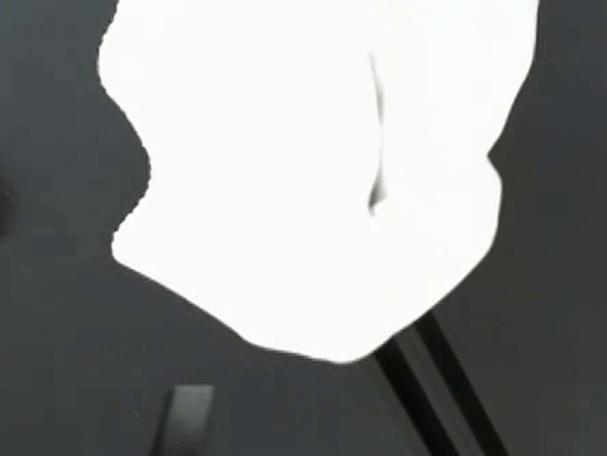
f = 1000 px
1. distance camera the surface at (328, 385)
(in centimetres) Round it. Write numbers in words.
fifty-six centimetres
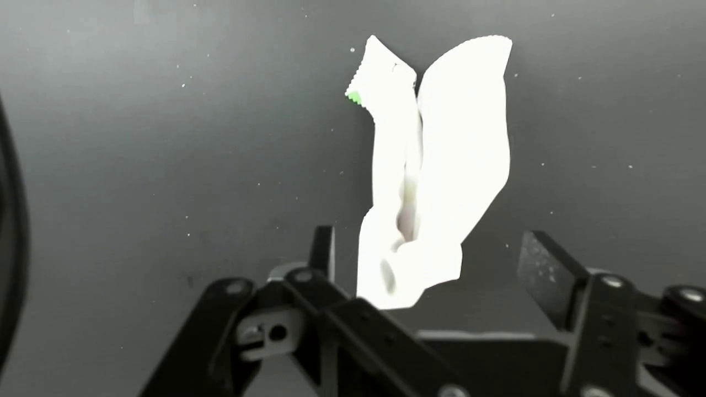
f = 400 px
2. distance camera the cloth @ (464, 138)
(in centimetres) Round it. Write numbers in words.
twenty-two centimetres
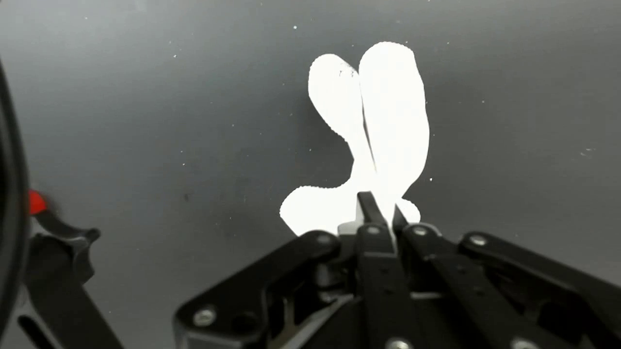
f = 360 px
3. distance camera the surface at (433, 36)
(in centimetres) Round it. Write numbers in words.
thirty-one centimetres
